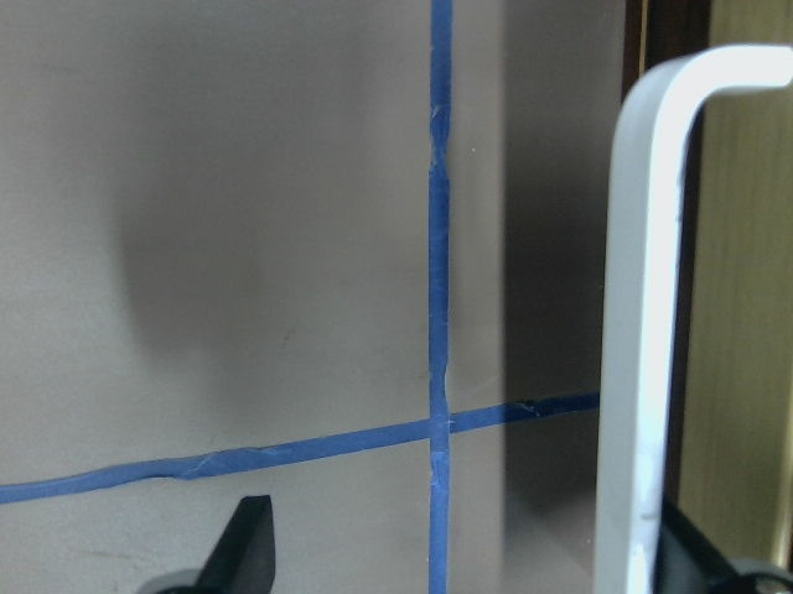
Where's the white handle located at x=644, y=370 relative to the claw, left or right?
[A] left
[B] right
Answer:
B
